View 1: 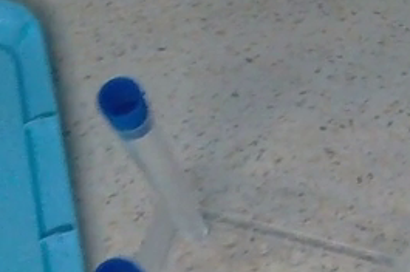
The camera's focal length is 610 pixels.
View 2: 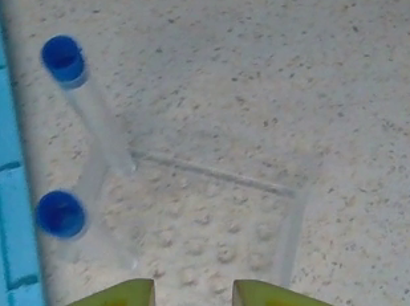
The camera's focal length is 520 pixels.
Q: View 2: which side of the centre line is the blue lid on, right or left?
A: left
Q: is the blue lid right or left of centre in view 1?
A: left
